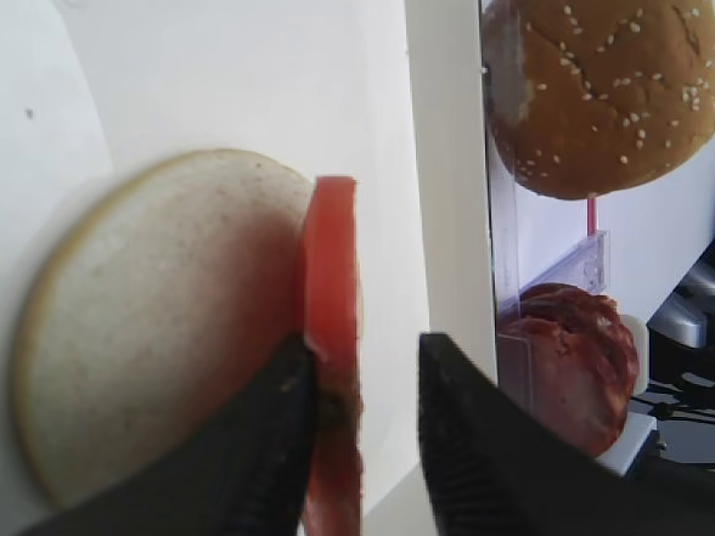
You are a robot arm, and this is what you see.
depth of pixel (485,141)
Options: 95.0 cm | 9.7 cm | 20.7 cm | 44.4 cm
20.7 cm
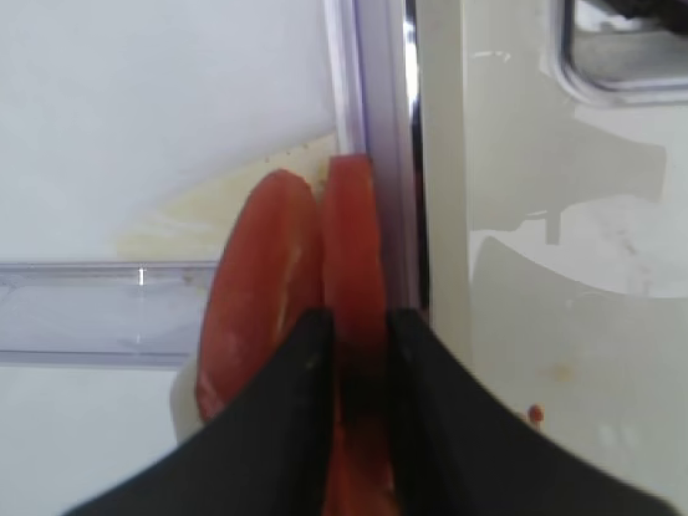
depth of pixel (643,474)
Options: 17.6 cm | 25.1 cm | 12.3 cm
17.6 cm
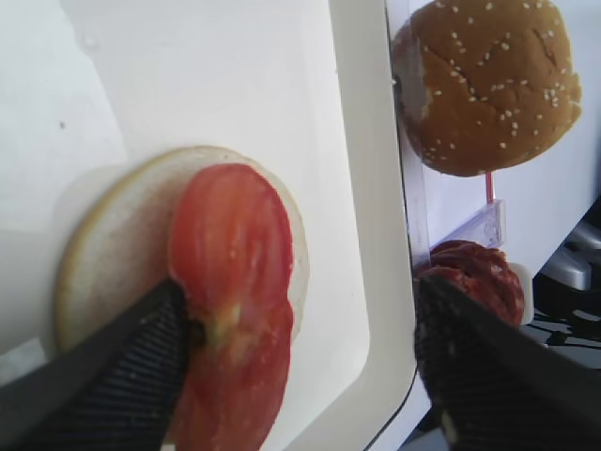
depth of pixel (542,180)
Options: 23.4 cm | 48.7 cm | 11.3 cm
48.7 cm
